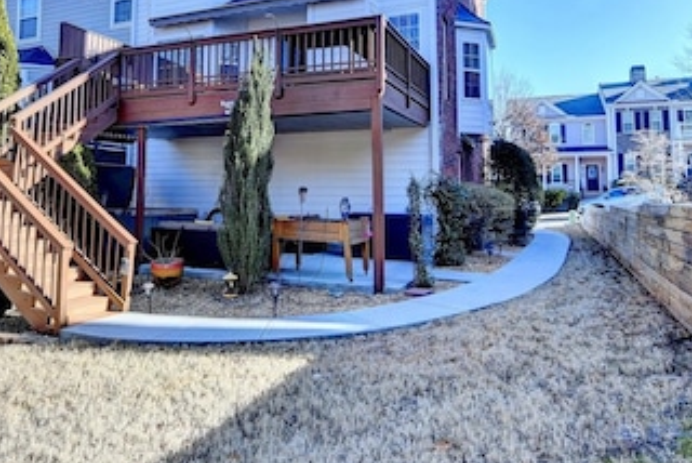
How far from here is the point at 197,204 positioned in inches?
516

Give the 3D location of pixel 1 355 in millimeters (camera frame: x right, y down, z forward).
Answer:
(-3359, 1179, 5613)

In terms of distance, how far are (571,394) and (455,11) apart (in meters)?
12.0

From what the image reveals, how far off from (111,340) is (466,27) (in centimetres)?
1200

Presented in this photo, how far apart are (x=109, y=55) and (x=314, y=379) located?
745 cm

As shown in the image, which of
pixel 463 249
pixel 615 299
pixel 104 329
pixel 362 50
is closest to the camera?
pixel 104 329

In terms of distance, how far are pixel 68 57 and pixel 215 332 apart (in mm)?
7771

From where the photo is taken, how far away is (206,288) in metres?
9.15

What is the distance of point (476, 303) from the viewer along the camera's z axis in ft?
25.6

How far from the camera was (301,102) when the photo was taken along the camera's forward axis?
29.9 feet

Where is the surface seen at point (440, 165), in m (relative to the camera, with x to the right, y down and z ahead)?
(1.91, -1.45, 12.44)

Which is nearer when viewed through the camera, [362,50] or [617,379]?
[617,379]

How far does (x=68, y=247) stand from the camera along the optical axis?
21.2 feet

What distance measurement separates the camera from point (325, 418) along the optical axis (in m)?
4.15

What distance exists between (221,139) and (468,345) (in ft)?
27.6

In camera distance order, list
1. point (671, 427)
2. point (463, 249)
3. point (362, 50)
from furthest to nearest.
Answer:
point (463, 249), point (362, 50), point (671, 427)

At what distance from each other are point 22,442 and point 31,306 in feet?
10.3

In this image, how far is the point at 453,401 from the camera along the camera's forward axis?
14.5 ft

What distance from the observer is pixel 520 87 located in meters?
36.3

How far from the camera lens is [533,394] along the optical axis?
448 cm

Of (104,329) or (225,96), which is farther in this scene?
(225,96)

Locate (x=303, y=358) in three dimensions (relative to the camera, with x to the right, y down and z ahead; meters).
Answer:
(-0.42, 1.13, 5.61)

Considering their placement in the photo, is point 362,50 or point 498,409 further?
point 362,50
